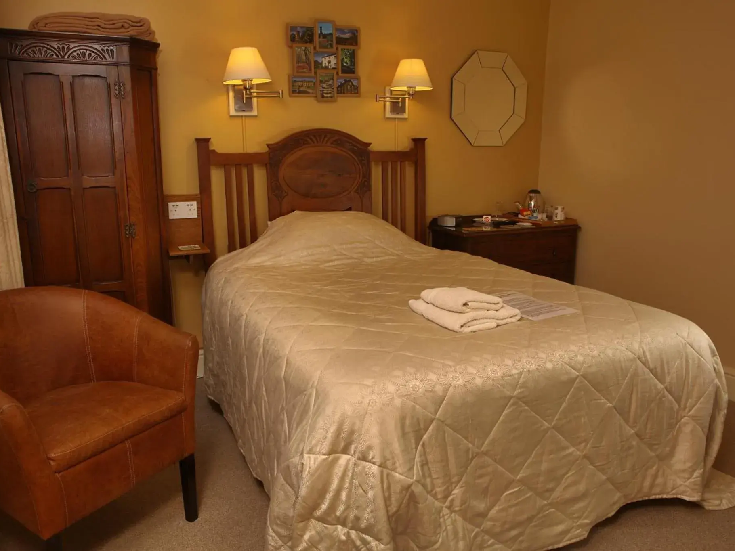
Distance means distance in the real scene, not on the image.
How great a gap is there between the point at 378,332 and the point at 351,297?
1.59 ft

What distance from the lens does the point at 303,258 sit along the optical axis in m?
2.91

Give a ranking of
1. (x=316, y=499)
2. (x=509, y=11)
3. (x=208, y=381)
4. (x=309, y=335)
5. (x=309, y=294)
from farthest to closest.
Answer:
(x=509, y=11) > (x=208, y=381) > (x=309, y=294) > (x=309, y=335) > (x=316, y=499)

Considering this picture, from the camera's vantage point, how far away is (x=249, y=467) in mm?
2243

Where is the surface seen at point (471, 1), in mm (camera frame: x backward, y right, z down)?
(-3726, 675, -1777)

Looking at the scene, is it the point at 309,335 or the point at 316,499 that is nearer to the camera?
the point at 316,499

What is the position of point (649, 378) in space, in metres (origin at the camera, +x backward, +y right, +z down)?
(-1.87, 0.91, 0.33)

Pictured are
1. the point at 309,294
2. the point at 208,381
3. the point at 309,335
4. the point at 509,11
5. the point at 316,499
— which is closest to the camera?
the point at 316,499

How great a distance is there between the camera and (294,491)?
147cm

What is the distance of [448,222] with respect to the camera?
12.0 feet

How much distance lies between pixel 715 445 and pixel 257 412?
1625 millimetres

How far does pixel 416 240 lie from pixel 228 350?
166 centimetres

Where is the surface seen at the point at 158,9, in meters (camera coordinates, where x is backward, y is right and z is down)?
(-2.97, -1.09, -1.38)

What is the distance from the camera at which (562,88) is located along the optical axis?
3.93 metres

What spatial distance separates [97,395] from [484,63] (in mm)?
3126

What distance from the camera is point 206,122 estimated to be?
317 cm

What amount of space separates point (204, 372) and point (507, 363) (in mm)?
1921

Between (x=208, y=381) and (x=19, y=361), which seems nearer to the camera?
(x=19, y=361)

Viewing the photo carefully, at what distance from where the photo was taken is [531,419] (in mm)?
1669

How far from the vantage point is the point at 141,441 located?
1.80 m

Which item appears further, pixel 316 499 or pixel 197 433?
pixel 197 433

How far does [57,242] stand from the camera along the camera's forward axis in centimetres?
261

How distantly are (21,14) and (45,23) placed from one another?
4.5 inches
